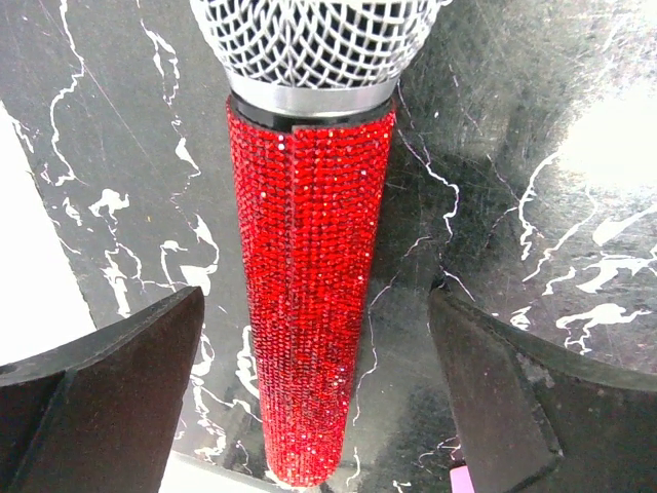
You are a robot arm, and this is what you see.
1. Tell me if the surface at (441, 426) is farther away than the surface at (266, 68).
Yes
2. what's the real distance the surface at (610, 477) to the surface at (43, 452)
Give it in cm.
9.1 cm
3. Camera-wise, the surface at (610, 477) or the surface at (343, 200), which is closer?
The surface at (610, 477)
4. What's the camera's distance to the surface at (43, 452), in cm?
6.4 cm
